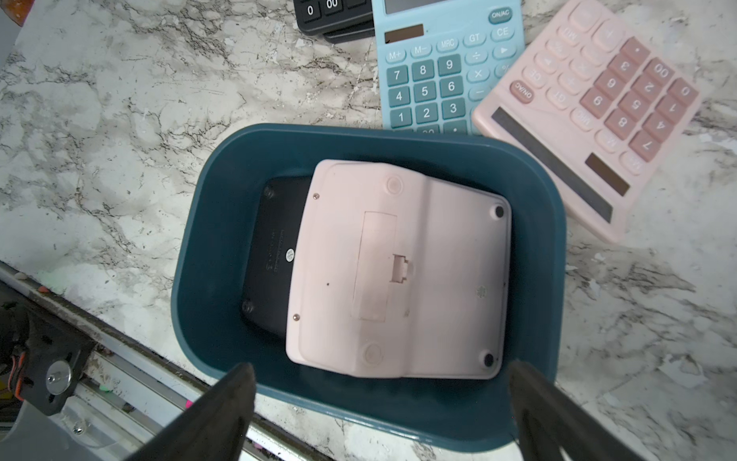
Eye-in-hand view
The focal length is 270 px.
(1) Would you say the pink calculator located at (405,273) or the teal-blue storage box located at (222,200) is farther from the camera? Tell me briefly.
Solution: The teal-blue storage box.
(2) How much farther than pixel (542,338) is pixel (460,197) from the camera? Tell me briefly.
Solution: 1.2 in.
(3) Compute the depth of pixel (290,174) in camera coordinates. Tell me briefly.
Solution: About 9.5 in.
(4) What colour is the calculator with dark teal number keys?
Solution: It is light blue.
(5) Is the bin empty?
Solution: No, it has items inside.
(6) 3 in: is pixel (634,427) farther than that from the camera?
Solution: yes
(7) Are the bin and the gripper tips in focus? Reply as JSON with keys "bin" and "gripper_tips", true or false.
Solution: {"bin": true, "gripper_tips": false}
